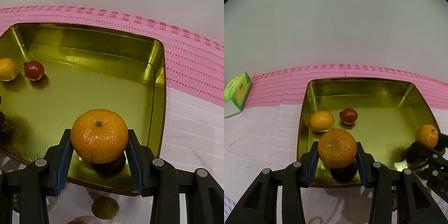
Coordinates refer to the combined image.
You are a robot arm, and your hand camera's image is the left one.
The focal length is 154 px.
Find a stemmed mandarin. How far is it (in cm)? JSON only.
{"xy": [99, 135], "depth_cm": 9.5}
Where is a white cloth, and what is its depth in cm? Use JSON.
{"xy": [211, 143], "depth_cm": 15.4}
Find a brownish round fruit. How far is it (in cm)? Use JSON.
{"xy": [105, 208], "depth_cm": 10.9}
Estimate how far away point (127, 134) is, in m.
0.105
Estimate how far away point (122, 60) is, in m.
0.221
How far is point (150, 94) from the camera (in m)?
0.193
